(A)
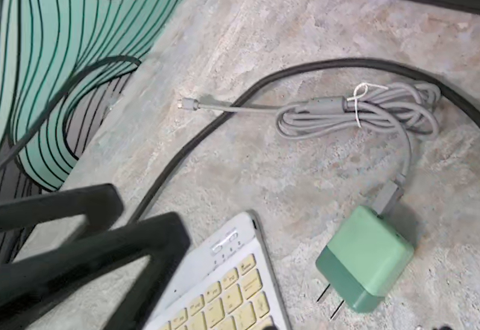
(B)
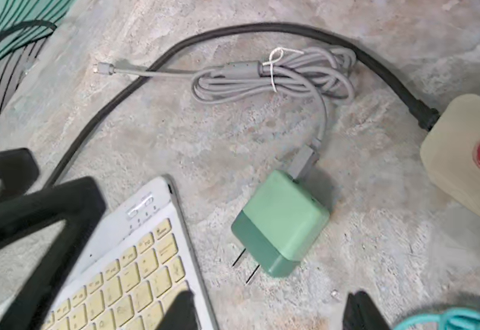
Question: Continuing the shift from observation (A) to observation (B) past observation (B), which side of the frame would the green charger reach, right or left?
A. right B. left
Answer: B.

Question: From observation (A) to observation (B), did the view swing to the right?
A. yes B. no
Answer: A.

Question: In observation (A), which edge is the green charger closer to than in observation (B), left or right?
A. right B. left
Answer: A.

